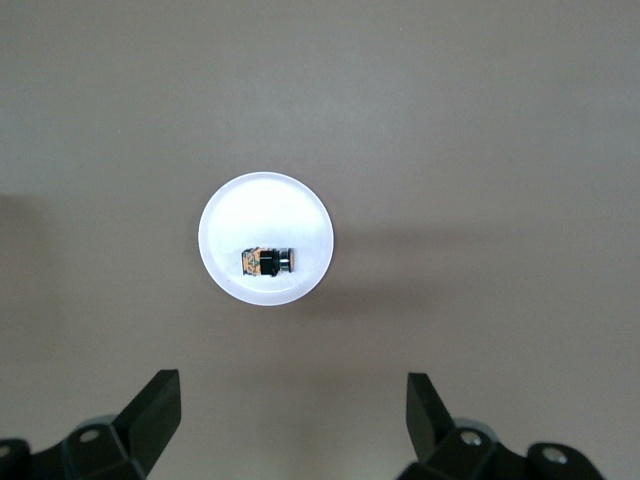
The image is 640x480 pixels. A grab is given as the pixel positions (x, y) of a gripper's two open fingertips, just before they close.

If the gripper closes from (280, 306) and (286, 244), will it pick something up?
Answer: Yes

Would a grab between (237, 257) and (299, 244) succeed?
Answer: Yes

